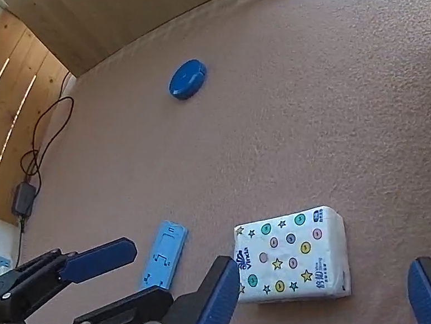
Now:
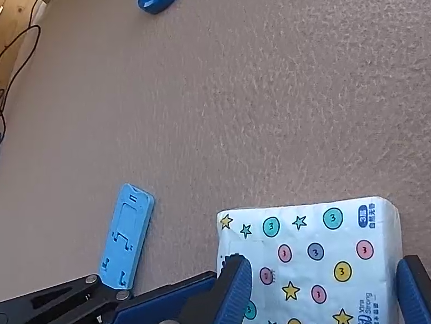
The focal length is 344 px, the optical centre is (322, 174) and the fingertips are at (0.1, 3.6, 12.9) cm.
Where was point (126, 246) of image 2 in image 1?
[165, 263]
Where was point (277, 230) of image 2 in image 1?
[269, 230]
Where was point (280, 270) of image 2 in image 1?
[271, 253]
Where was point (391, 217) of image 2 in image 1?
[333, 216]
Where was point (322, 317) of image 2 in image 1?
[295, 276]
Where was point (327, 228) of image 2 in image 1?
[297, 225]
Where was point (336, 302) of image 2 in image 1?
[303, 266]
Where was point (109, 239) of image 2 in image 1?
[150, 260]
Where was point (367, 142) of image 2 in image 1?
[324, 181]
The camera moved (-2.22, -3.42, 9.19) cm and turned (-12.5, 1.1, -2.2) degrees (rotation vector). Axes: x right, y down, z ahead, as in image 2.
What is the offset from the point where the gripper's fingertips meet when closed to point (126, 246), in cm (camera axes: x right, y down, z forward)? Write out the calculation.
Match in image 1: (165, 263)
Lens distortion: large, but it mostly cancels out here
Without the rotation = (165, 263) rotated by (12.5, -1.1, 2.2) degrees = (160, 180)
Parallax in y = 180 - 246 = -66 px
Pixels from centre = 180 - 174 = 6 px
Depth = (focal length * move down - pixels from centre * move ahead) / parallax = (344 * (-3.42) - 6 * 9.19) / (-66) = (-1176.48 - 55.14) / (-66) = -1231.62 / (-66) = 18.7 cm
Right of the camera: about -12.2 cm
Down from the camera: about 4.5 cm
Offset = (right, down, depth) - fingertips = (-12.2, 4.5, 18.7) - (0.1, 3.6, 12.9) = (-12.3, 0.9, 5.8) cm
Between the fingers? no
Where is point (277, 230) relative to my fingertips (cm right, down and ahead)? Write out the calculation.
Match in image 1: (269, 230)
Lens distortion: small
Without the rotation = (269, 230) rotated by (12.5, -1.1, 2.2) degrees = (262, 152)
Parallax in y = 152 - 230 = -78 px
Pixels from centre = 152 - 174 = -22 px
Depth = (focal length * move down - pixels from centre * move ahead) / parallax = (344 * (-3.42) - (-22) * 9.19) / (-78) = (-1176.48 - (-202.18)) / (-78) = -974.3 / (-78) = 12.5 cm
Right of the camera = (x - centre x) * depth / focal length = (277 - 322) * 12.5 / 344 = -1.6 cm
Down from the camera = (y - centre y) * depth / focal length = (230 - 174) * 12.5 / 344 = 2.0 cm
Offset = (right, down, depth) - fingertips = (-1.6, 2.0, 12.5) - (0.1, 3.6, 12.9) = (-1.7, -1.6, -0.4) cm
Between the fingers? maybe
